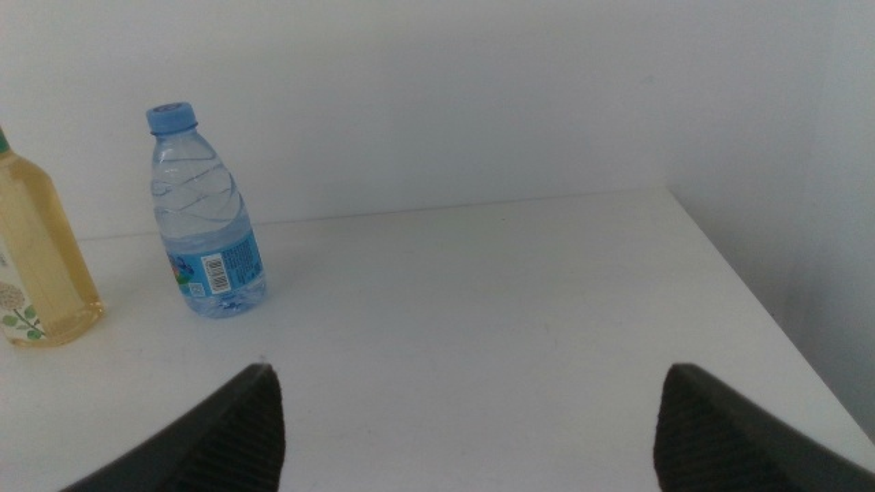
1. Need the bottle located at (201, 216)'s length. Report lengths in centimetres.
Measured end to end, the bottle located at (201, 216) is approximately 16.7 cm.
